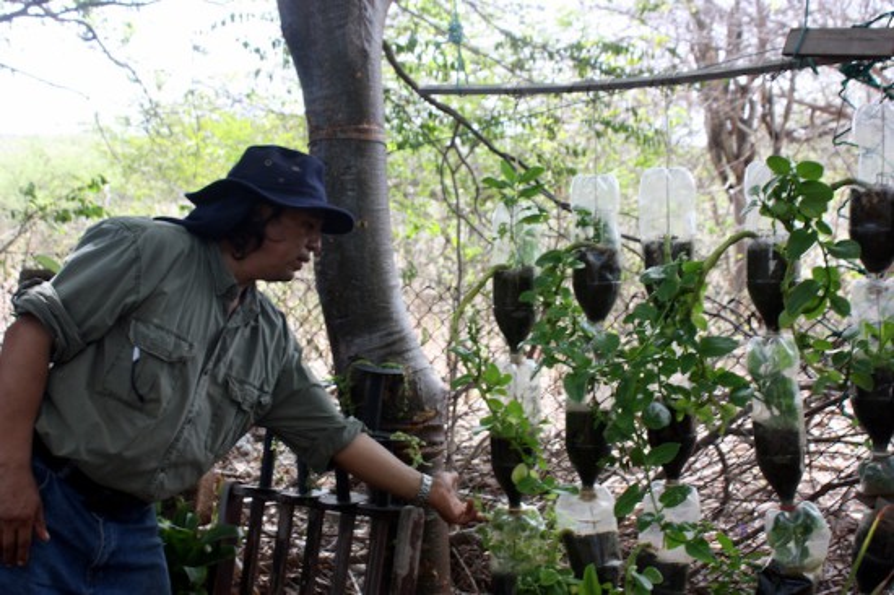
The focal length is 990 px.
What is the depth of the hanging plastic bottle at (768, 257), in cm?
207.4
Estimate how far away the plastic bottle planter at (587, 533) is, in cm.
237.7
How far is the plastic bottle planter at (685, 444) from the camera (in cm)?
224.0
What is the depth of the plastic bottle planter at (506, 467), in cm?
245.9
